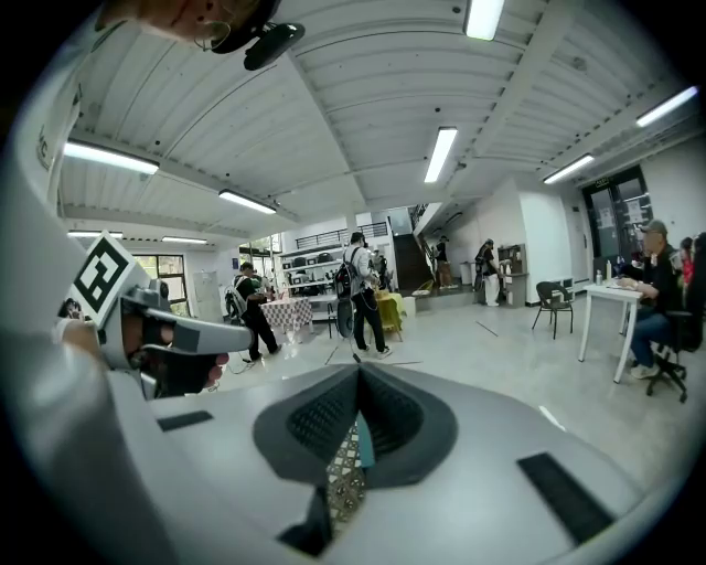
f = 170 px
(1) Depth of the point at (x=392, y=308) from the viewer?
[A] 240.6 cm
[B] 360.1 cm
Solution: A
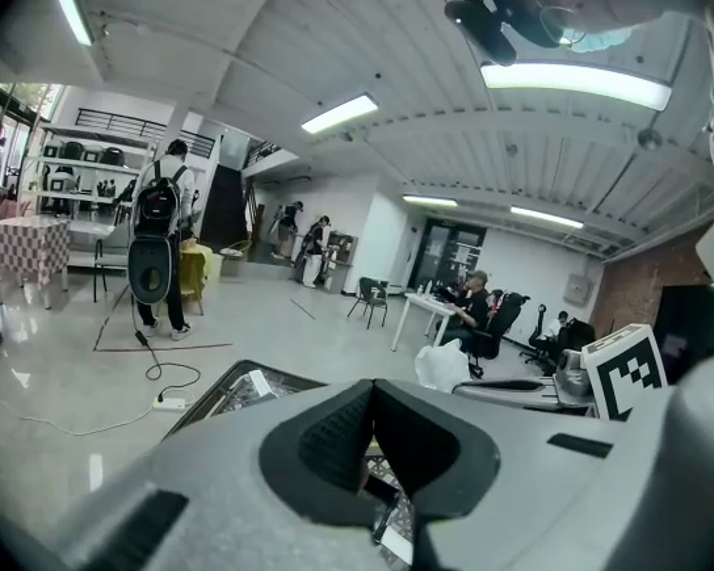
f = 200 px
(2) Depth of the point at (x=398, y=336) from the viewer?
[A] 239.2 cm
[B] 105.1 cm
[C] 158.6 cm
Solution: A
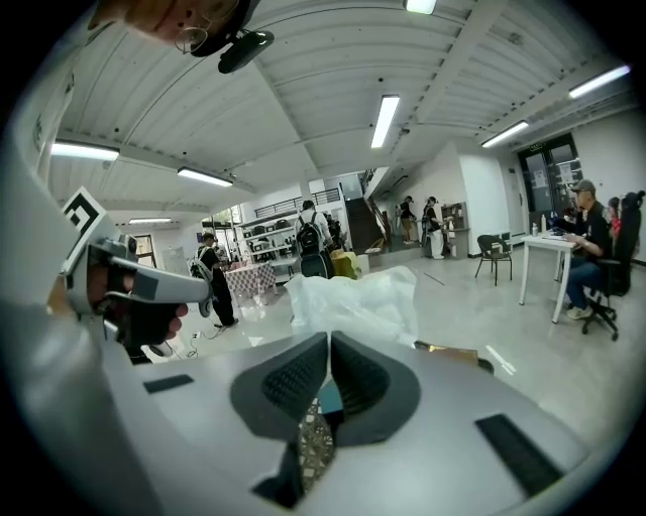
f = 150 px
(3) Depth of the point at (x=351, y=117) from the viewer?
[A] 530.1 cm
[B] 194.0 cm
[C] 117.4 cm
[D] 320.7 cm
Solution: B
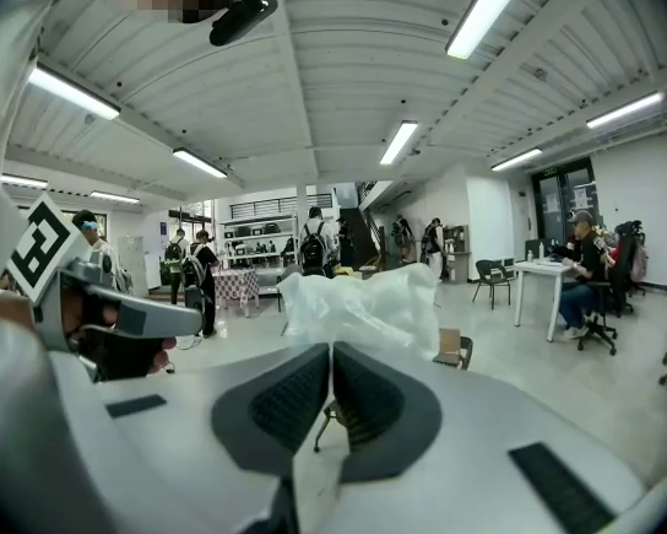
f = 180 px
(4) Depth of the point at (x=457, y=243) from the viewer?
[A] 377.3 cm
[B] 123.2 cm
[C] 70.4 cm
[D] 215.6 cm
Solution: A
